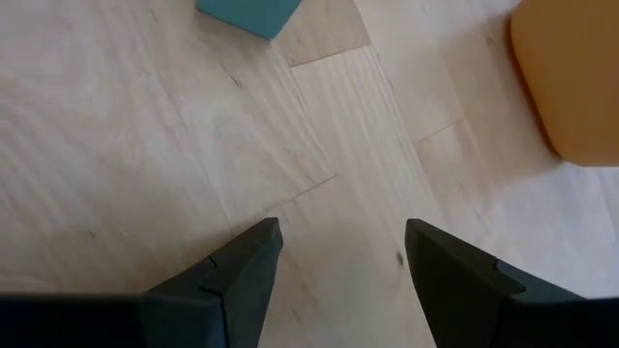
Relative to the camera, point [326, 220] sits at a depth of 12 centimeters.
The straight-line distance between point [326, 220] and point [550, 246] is 16 centimeters.
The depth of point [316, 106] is 13 centimeters.
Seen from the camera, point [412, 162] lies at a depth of 15 centimeters.
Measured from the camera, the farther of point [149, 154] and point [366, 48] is point [366, 48].
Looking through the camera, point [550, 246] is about 19 centimeters away.
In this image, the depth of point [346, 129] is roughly 13 centimeters.
